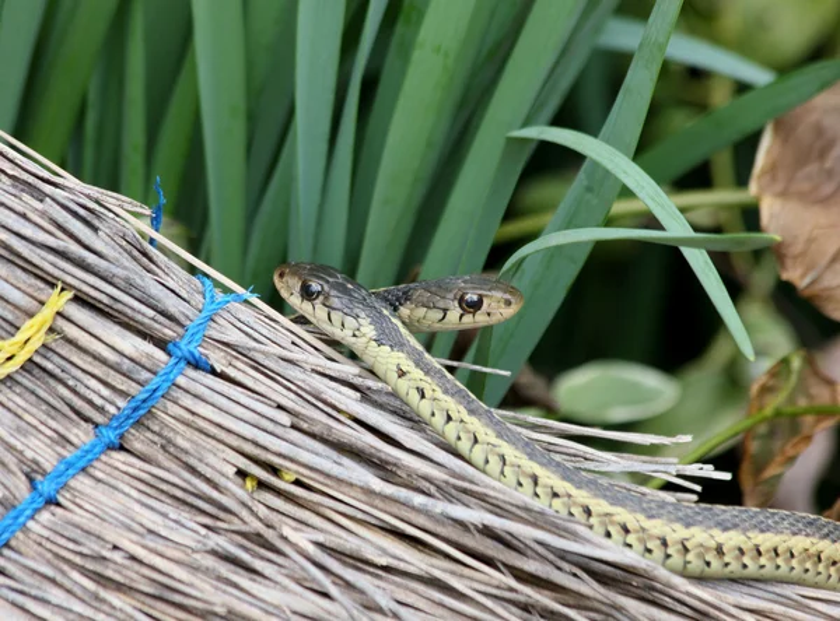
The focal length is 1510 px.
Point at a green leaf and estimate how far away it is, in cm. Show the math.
Pixel: (641, 237)
Edge pixels: (504, 265), (779, 239)
Size in the image = sqrt((779 - 504)^2 + (265 - 239)^2) = 276 px
Actual size: about 5.8 cm
Distance from the camera = focal length * actual size / size in the image = 1510 * 5.8 / 276 = 31.7 cm
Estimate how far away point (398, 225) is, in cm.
40.5
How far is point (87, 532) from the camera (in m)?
0.325
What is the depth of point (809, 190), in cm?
43.6
